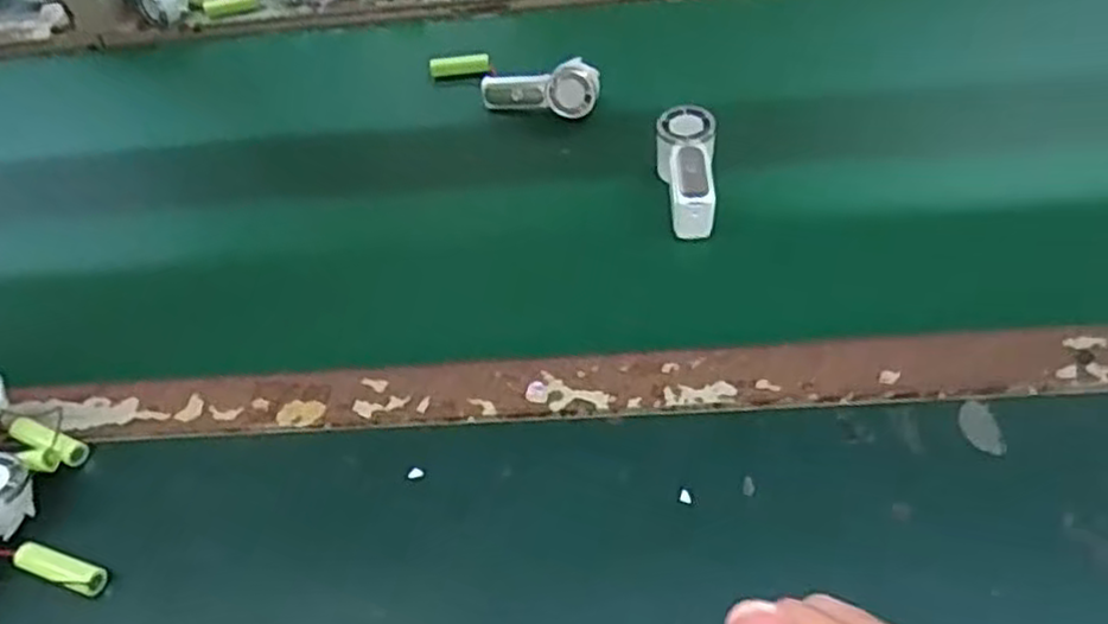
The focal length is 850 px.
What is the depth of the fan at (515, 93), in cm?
68.4
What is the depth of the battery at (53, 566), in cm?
45.8
